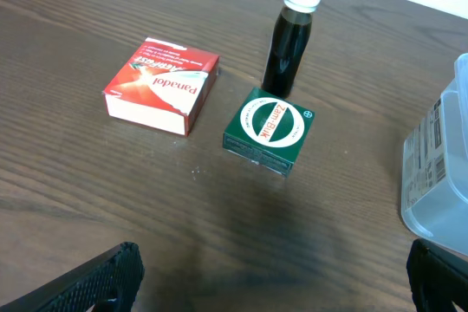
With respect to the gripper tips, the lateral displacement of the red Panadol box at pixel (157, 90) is 3.6in left.
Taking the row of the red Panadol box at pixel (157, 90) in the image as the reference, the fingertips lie below it.
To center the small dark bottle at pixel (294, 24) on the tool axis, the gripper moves 0.9in right and 2.7in up.
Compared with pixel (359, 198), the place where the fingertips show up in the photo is lower.
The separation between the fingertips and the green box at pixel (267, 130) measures 6.0in.
